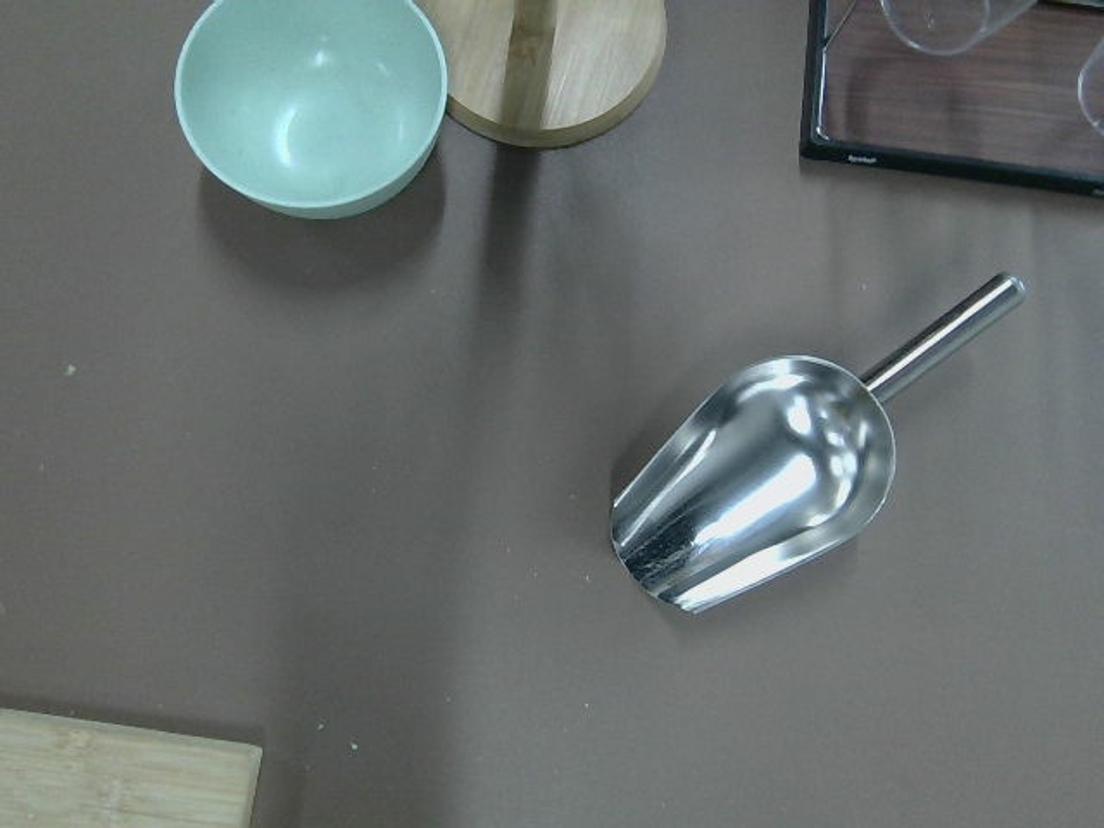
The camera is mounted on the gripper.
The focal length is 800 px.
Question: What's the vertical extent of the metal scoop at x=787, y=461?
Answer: I'd say 0.051 meters.

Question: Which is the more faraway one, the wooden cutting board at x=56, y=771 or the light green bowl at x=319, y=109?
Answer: Looks like the light green bowl.

